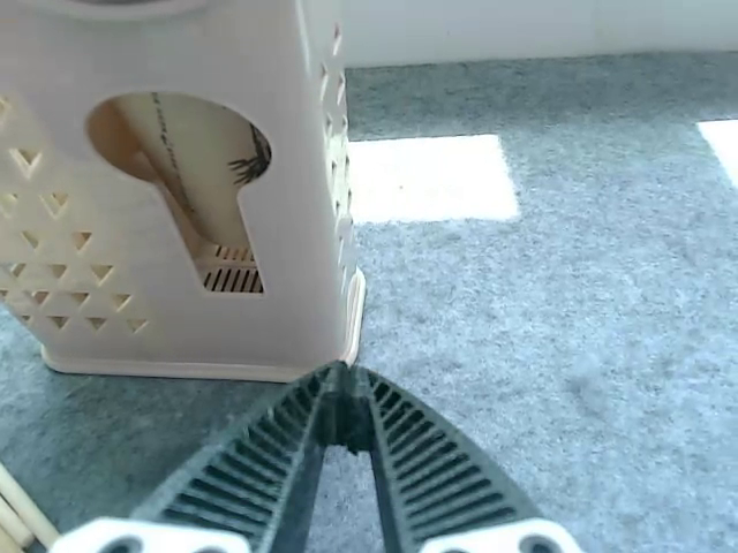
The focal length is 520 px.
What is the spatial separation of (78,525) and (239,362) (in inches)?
3.12

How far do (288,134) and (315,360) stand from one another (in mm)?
109

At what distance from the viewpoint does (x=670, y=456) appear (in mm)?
198

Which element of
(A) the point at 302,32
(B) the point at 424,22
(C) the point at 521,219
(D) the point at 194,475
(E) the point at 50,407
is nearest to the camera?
(D) the point at 194,475

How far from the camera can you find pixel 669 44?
43.5cm

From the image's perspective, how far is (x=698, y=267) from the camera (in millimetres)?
266

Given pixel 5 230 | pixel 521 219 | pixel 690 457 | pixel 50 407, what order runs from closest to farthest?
1. pixel 5 230
2. pixel 690 457
3. pixel 50 407
4. pixel 521 219

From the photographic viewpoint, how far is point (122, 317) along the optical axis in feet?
0.657

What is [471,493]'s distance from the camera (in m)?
0.085

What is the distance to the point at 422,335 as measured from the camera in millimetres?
239

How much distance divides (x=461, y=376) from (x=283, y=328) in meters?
0.080

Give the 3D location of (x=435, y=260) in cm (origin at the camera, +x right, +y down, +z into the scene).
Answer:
(2.7, -0.9, 27.2)

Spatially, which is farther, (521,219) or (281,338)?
(521,219)

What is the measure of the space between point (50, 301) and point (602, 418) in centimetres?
21.9

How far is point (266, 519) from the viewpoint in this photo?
0.079 m

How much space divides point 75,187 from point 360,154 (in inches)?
8.26

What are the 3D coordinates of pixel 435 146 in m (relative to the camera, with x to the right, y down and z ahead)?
(0.035, -0.087, 0.345)

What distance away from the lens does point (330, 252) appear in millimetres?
174

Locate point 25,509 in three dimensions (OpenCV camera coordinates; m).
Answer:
(-0.127, 0.083, 0.184)

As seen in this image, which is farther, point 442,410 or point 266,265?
point 442,410

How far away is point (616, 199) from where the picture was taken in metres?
0.305

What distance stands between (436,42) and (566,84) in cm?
10.9

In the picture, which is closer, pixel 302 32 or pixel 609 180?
pixel 302 32
